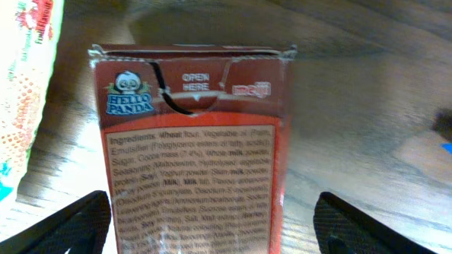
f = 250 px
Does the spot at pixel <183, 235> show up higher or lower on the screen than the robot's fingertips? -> Lower.
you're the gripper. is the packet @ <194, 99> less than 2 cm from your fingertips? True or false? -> False.
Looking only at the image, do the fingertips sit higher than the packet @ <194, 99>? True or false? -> False.
